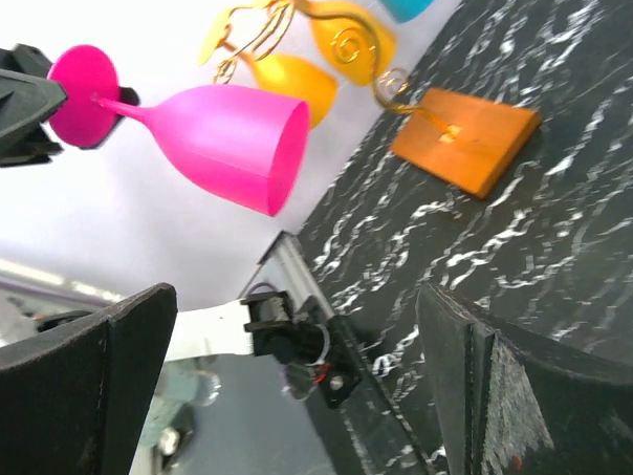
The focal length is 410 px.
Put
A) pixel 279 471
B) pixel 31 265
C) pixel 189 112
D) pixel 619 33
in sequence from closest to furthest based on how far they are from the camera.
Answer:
pixel 189 112 < pixel 619 33 < pixel 279 471 < pixel 31 265

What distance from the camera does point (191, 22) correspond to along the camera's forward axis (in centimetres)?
63.3

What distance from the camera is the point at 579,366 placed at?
0.07 meters

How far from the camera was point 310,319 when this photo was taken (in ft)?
2.30

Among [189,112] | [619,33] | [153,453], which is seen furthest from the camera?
[153,453]

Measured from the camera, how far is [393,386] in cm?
52.3

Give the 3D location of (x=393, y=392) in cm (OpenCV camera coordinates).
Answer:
(9.8, 19.7, 51.9)

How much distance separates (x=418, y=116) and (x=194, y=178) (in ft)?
1.57

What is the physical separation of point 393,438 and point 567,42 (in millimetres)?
544

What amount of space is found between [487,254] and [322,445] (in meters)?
0.35

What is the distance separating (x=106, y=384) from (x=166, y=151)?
21.8cm

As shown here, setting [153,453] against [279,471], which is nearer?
[279,471]

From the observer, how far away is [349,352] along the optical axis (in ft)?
1.97

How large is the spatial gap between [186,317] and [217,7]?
0.47 m

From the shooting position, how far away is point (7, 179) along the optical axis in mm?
661

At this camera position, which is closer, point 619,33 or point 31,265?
point 619,33

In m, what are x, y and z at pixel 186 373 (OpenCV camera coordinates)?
(-0.266, 0.277, 0.834)

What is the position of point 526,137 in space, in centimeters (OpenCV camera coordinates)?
(26.1, -12.4, 50.9)

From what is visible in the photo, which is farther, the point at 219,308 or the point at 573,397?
the point at 219,308

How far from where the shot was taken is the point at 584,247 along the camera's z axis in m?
0.41

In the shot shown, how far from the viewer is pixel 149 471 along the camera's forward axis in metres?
0.88

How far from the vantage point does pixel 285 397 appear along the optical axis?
679 mm

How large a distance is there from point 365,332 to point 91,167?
52.5 cm
